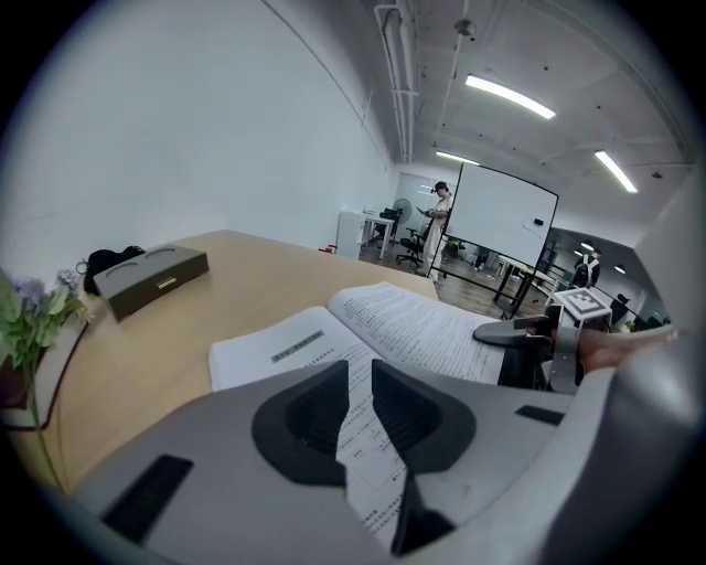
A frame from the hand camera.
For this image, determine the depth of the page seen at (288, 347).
18.9 cm.
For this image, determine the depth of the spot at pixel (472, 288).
275.4 cm.
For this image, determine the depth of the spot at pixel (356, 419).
12.7 cm.
